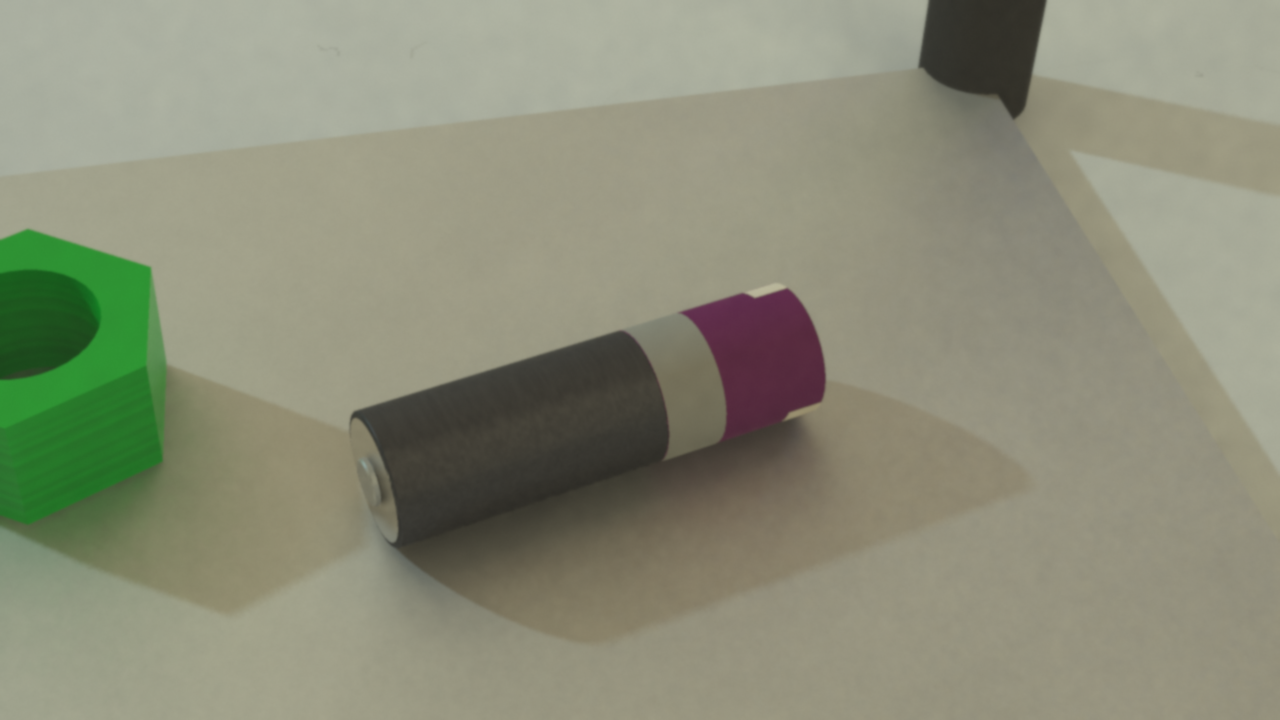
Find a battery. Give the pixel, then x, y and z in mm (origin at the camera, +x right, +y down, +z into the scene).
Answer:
[585,413], at (-8, 8, 302)

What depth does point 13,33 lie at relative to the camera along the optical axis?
0.412m

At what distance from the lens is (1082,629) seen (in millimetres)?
300

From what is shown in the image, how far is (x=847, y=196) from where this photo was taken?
1.218ft

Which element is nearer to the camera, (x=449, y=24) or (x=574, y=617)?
(x=574, y=617)

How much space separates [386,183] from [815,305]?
3.16 inches

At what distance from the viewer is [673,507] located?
0.314m

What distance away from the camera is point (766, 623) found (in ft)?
0.978

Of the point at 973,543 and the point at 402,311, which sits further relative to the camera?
the point at 402,311

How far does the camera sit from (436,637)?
0.294 meters

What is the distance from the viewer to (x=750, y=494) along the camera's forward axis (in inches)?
12.47

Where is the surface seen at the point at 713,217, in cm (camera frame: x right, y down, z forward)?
(1.3, -2.5, 36.5)

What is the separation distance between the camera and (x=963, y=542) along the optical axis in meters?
0.311

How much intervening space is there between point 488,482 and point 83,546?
0.199 ft

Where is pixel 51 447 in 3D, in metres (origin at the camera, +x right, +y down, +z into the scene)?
(-0.085, 0.013, 0.300)

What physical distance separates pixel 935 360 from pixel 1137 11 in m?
0.130

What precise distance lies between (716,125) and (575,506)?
10.0cm

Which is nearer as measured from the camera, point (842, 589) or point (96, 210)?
point (842, 589)
